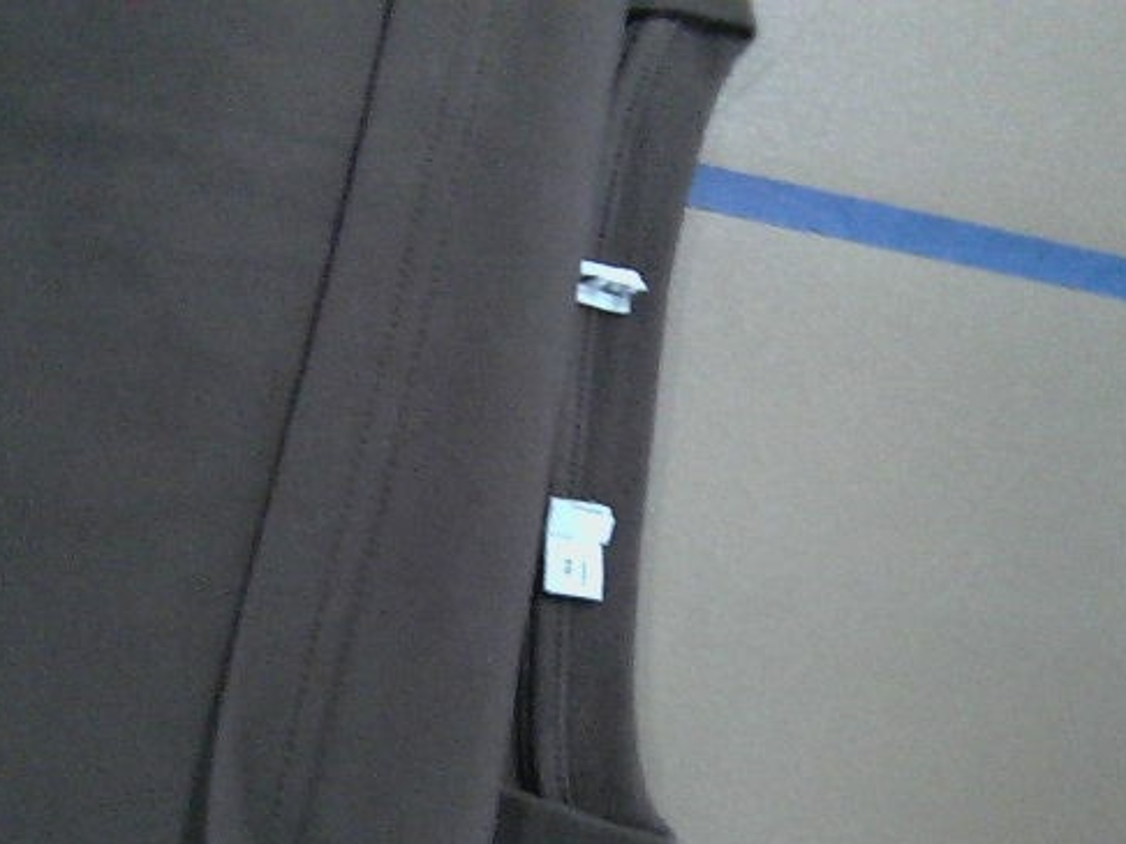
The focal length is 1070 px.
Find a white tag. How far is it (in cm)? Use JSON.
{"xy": [579, 526], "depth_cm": 20.8}
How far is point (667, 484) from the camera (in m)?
0.218
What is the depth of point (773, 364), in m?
0.224
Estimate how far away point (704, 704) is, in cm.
21.5
